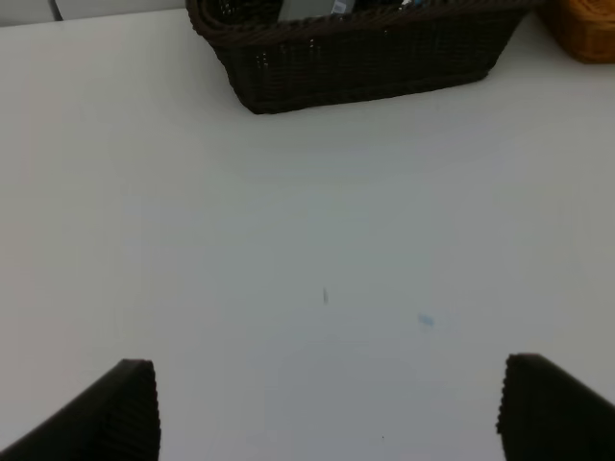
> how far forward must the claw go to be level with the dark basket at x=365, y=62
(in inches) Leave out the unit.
17.2
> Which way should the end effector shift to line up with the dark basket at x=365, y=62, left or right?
right
